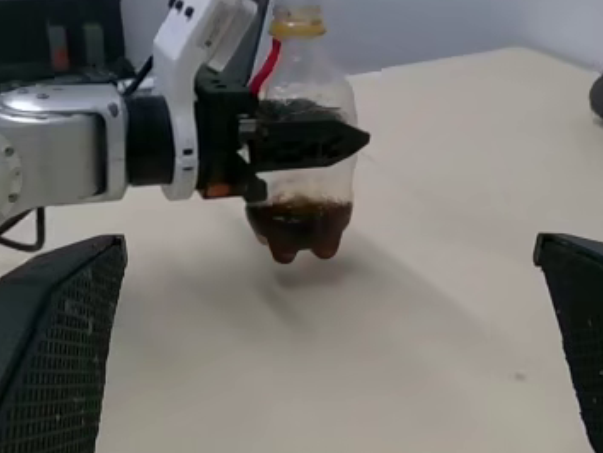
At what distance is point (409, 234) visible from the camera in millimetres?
473

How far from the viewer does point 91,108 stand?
12.39 inches

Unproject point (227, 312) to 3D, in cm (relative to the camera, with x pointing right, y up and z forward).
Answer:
(-4.4, -5.0, 39.2)

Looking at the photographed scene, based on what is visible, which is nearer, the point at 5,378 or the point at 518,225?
the point at 5,378

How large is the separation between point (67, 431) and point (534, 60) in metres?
0.817

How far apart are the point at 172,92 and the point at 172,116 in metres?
0.012

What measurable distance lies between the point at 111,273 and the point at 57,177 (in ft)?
0.779

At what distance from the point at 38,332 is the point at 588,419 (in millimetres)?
71

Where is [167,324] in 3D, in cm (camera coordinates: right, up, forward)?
(-7.6, -5.5, 38.1)

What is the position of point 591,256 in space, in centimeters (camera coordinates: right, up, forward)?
(3.8, -0.4, 9.0)

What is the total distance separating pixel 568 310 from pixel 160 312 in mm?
318

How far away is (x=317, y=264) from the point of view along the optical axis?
436 mm

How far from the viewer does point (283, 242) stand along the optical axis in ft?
1.301

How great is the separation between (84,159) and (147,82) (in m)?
0.055

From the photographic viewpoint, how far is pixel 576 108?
2.223 ft

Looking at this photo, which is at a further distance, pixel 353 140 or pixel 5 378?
pixel 353 140

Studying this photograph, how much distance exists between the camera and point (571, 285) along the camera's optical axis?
0.095 m

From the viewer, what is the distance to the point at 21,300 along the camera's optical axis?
73mm

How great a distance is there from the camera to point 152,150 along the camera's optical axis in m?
0.332

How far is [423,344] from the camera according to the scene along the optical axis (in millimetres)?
374
